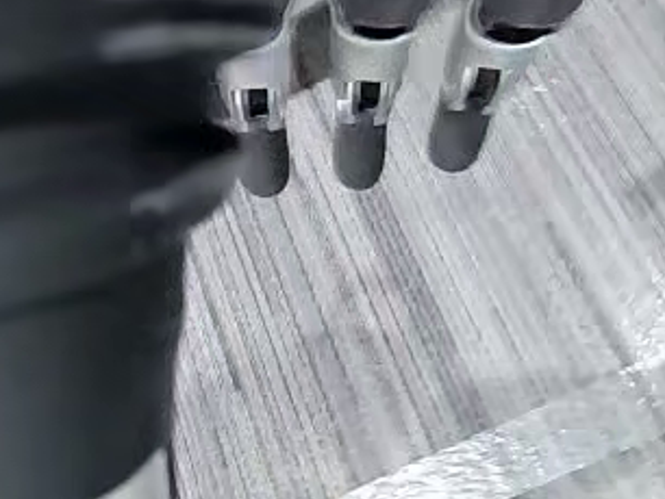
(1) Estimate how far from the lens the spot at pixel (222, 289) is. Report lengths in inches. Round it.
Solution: That's 27 inches.
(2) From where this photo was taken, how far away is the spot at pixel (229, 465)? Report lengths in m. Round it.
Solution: That's 0.64 meters.
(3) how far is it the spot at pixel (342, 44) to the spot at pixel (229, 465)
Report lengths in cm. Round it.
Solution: Around 58 centimeters, point to point.
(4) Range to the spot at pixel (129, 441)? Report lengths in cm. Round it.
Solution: It's 6 centimeters away.
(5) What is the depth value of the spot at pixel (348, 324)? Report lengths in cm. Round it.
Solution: The camera is 63 centimeters from the spot at pixel (348, 324).
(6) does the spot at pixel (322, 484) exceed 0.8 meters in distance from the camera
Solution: nope
